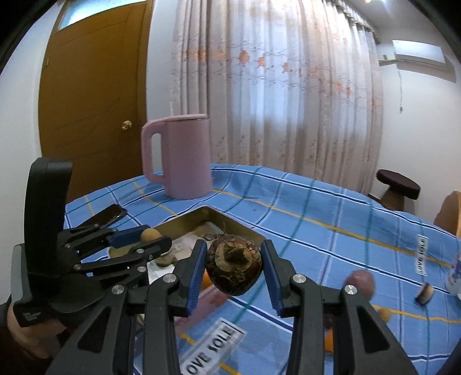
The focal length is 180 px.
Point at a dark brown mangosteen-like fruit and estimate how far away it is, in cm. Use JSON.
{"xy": [234, 261], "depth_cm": 10.3}
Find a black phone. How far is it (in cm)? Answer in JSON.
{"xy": [114, 213], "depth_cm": 36.4}
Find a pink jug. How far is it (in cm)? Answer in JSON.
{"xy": [186, 150], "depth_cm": 40.8}
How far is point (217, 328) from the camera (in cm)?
16.2
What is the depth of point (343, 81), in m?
1.156
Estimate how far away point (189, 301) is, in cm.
6.9
